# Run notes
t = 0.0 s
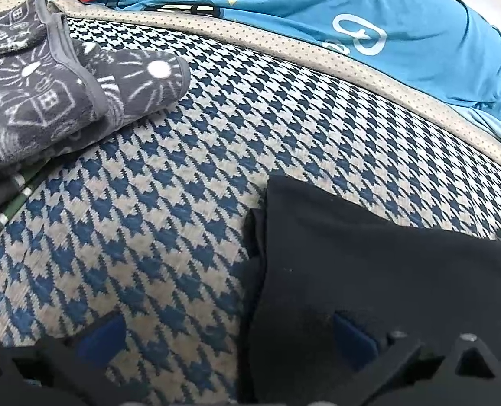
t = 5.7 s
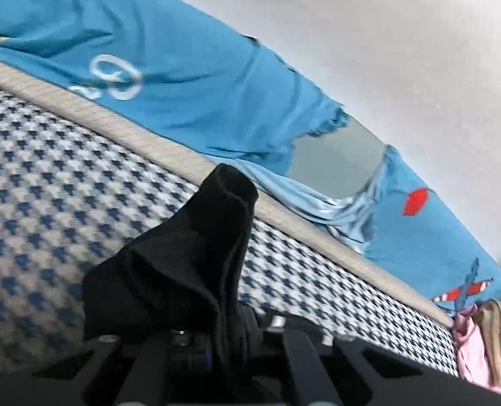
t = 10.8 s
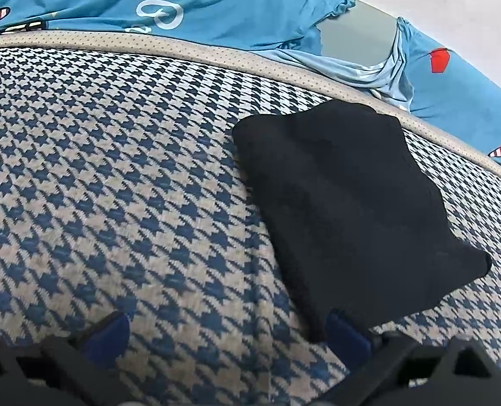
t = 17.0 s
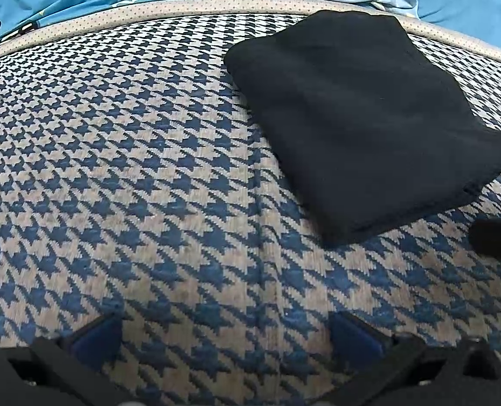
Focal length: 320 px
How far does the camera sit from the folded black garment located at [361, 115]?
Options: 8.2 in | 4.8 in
8.2 in

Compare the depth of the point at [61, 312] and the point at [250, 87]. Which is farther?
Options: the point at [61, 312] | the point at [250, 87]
the point at [250, 87]

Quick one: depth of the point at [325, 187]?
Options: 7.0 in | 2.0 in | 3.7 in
7.0 in

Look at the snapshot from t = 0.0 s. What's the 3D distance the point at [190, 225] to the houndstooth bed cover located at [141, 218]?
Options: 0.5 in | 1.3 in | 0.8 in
1.3 in

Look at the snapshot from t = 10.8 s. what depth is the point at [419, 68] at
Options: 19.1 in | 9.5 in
19.1 in

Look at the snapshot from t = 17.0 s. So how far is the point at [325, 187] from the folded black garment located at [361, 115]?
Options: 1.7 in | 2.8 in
2.8 in

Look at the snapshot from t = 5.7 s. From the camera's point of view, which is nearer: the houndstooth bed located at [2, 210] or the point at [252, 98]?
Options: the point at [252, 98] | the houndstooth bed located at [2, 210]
the houndstooth bed located at [2, 210]

